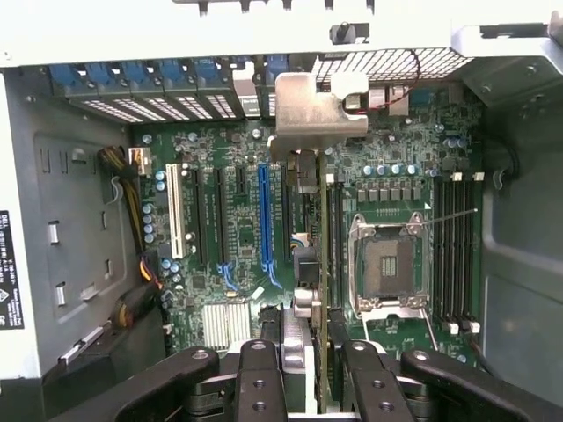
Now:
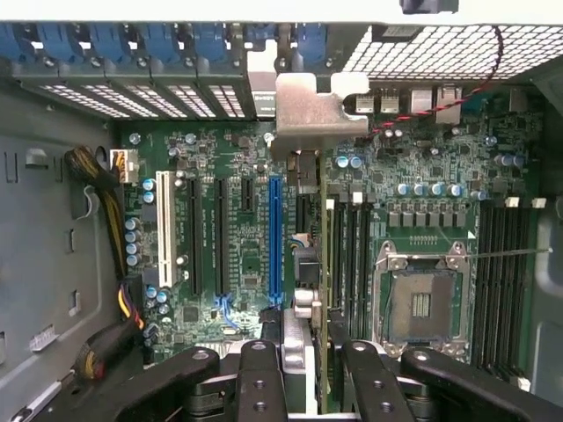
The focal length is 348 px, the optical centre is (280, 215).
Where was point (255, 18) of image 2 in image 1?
[235, 52]
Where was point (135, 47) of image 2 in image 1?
[151, 70]
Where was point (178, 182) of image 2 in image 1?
[184, 172]
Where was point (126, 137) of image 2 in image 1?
[139, 138]
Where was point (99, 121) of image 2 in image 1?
[119, 126]
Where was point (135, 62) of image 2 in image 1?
[152, 82]
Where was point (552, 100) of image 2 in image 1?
[477, 93]
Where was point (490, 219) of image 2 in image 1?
[442, 192]
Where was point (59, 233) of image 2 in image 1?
[95, 213]
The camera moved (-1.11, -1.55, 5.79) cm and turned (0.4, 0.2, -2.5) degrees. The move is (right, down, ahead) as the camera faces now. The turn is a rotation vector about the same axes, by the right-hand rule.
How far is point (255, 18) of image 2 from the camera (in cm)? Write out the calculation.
Match in image 1: (235, 52)
Lens distortion: small
Without the rotation = (235, 52) rotated by (-0.4, -0.2, 2.5) degrees = (241, 53)
Parallax in y = 53 - 18 = 35 px
Pixels from centre = 53 - 215 = -162 px
Depth = (focal length * move down - pixels from centre * move ahead) / parallax = (348 * (-1.55) - (-162) * 5.79) / 35 = (-539.4 - (-937.98)) / 35 = 398.58 / 35 = 11.4 cm
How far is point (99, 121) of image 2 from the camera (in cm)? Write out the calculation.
Match in image 1: (119, 126)
Lens distortion: small
Without the rotation = (119, 126) rotated by (-0.4, -0.2, 2.5) degrees = (122, 121)
Parallax in x = 122 - 99 = 23 px
Pixels from centre = 122 - 280 = -158 px
Depth = (focal length * move right - pixels from centre * move ahead) / parallax = (348 * (-1.11) - (-158) * 5.79) / 23 = (-386.28 - (-914.82)) / 23 = 528.54 / 23 = 23.0 cm
